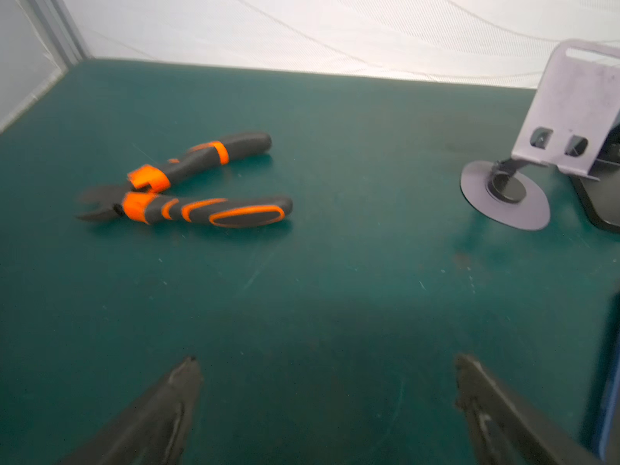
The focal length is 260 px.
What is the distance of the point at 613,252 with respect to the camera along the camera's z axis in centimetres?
20.7

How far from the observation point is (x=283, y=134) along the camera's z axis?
0.28 metres

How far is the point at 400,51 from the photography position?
0.37m

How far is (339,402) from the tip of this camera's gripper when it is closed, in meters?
0.06

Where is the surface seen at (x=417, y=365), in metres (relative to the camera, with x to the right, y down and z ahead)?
(0.064, 0.074, 0.152)

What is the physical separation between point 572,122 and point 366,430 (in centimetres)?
23.1

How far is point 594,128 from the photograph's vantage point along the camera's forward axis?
0.546ft

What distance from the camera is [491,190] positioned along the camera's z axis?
0.24m

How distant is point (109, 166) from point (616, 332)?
41.1 cm

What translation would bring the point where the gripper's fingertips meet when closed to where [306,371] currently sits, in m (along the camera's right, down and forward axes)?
(-0.007, 0.024, 0.054)

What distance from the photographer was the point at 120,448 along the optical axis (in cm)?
6.5

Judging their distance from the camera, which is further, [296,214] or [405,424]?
[296,214]

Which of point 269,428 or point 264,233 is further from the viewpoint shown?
point 264,233

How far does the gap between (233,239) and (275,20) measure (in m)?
0.31

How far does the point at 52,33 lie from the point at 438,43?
504 mm

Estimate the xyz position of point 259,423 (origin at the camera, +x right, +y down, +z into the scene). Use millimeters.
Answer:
(-25, 90, 136)

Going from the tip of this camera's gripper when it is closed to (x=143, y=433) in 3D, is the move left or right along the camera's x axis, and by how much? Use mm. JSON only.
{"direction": "left", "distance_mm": 49}

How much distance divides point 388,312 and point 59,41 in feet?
1.61

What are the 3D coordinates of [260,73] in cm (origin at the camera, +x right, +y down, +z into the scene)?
(-6.7, -20.6, 36.3)

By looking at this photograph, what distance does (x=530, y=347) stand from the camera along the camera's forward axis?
6.27 inches

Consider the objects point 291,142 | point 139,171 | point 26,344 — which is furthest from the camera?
point 291,142

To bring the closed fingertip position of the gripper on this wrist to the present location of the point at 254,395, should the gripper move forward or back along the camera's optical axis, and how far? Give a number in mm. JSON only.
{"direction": "forward", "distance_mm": 47}

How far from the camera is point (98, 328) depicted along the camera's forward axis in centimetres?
16.1

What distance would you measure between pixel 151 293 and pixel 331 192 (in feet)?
0.49

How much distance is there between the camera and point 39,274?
180 millimetres

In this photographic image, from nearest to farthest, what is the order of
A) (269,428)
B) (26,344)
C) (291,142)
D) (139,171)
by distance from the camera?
(269,428)
(26,344)
(139,171)
(291,142)

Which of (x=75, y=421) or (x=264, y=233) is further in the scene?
(x=264, y=233)
